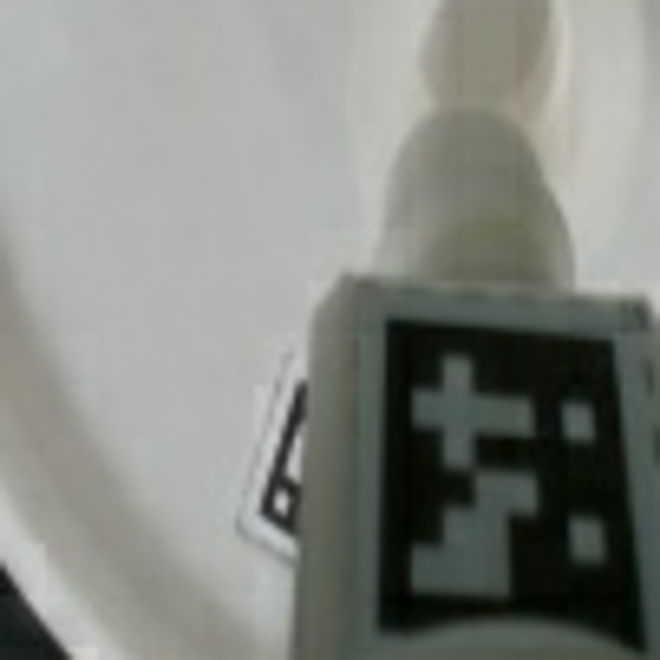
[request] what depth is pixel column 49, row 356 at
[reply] 19.4 centimetres
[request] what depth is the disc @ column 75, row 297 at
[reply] 19.1 centimetres
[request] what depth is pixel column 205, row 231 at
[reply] 18.8 centimetres
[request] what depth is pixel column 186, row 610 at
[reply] 20.8 centimetres
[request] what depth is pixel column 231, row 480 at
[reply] 20.3 centimetres
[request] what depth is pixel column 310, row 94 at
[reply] 18.0 centimetres
